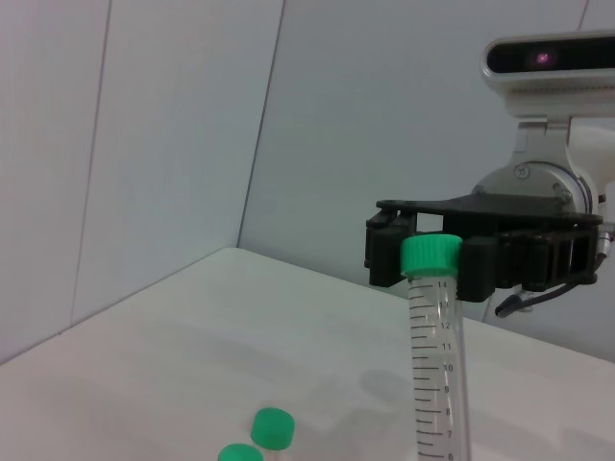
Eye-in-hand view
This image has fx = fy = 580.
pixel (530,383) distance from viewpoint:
683 millimeters
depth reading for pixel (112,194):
566 millimeters
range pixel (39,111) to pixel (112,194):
136 millimeters
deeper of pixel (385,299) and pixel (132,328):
pixel (385,299)
